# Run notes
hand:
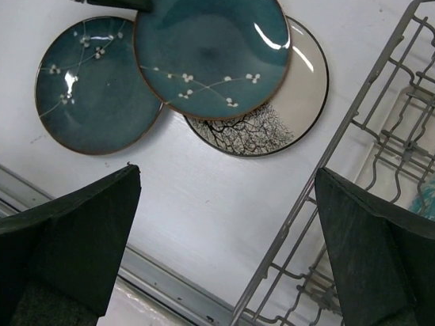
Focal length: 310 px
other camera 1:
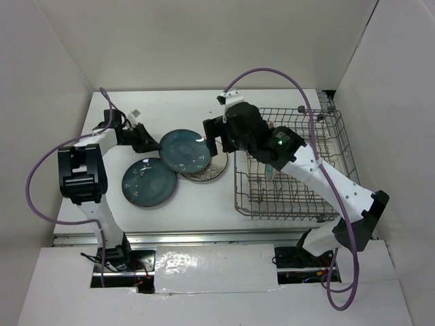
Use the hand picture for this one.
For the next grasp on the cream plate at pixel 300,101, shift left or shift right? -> right
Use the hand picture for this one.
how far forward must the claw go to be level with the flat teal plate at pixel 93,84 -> 284mm
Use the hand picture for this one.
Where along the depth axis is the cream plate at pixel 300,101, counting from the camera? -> 444mm
